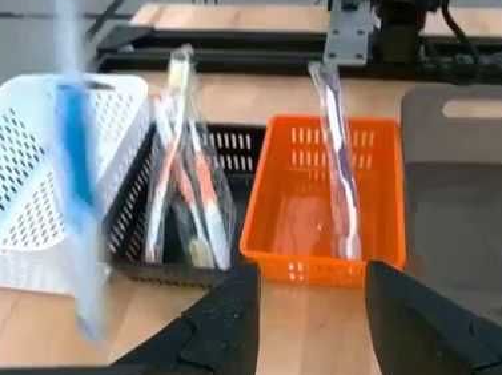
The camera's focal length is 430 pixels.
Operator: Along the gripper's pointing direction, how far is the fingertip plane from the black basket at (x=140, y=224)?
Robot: 24.2 cm
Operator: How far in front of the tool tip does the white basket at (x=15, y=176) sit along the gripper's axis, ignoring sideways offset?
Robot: 30.2 cm
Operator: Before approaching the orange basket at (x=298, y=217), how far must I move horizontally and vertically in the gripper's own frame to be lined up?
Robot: 1.5 cm right and 8.9 cm down
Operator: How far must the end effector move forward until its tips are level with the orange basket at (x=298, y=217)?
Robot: 26.0 cm
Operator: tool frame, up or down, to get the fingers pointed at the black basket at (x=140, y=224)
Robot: down
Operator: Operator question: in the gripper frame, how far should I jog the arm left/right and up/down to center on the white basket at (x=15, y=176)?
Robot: 25.9 cm left and 6.4 cm down
